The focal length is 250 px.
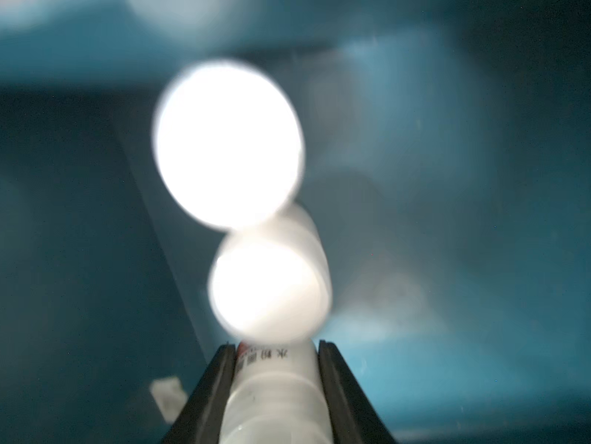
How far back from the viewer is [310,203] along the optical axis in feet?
0.307

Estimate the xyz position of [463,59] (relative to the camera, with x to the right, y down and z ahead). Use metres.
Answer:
(0.052, -0.048, 0.081)

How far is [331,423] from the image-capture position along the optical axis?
0.239ft

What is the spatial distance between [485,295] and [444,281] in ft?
0.066

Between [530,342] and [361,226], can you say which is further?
[530,342]

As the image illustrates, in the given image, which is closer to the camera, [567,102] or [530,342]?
[567,102]

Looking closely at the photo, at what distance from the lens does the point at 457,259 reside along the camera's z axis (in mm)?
106

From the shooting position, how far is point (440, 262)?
0.106 m

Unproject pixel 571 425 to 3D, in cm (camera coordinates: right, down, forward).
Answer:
(14.2, 9.8, 13.8)

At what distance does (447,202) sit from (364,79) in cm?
5.3

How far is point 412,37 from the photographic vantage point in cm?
7.8

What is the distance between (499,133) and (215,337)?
13.4 cm

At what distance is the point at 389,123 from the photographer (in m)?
0.086

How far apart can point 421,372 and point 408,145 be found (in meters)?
0.105

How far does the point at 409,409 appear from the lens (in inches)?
5.38

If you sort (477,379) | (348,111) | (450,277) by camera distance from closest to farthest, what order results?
(348,111) < (450,277) < (477,379)

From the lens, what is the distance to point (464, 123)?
0.286 feet
